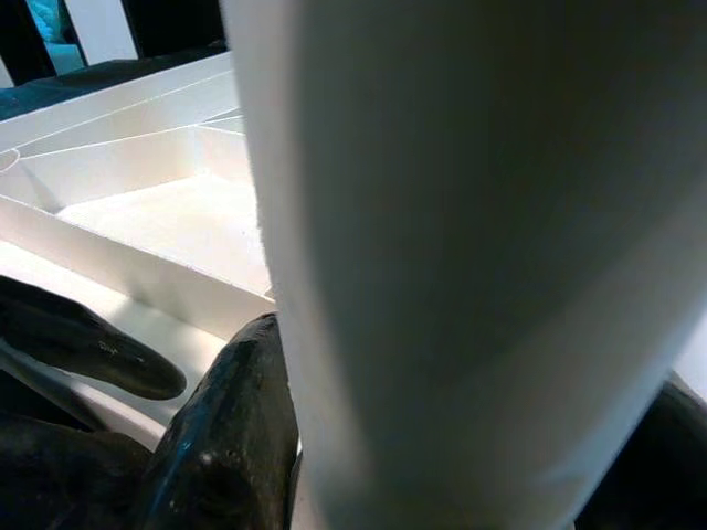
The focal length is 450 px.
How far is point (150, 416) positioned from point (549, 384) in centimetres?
13.4

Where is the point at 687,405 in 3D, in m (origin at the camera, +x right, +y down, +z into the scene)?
(0.046, 0.020, 0.061)

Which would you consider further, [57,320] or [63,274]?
[63,274]

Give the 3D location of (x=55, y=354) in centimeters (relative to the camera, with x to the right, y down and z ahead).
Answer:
(-8.9, 2.9, 13.3)

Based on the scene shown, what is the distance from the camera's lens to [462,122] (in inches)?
1.92

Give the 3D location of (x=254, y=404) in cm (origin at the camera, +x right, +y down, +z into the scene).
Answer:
(-1.5, 2.2, 6.6)

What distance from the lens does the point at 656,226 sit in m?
0.060

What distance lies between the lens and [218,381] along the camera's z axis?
70 millimetres

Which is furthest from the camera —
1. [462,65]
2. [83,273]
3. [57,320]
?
[83,273]

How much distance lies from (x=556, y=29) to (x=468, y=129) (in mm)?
12

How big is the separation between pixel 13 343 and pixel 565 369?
148mm

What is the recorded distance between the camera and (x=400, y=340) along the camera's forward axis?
0.191 feet

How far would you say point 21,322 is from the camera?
131mm

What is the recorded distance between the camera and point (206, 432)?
0.198ft

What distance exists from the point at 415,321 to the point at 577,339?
0.076ft

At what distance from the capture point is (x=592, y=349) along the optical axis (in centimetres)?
6.2

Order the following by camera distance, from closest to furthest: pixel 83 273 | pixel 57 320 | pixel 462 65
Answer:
1. pixel 462 65
2. pixel 57 320
3. pixel 83 273

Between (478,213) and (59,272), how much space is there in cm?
22.8

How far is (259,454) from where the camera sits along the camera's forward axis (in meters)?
0.063

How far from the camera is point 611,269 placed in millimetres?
59

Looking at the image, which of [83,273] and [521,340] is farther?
[83,273]
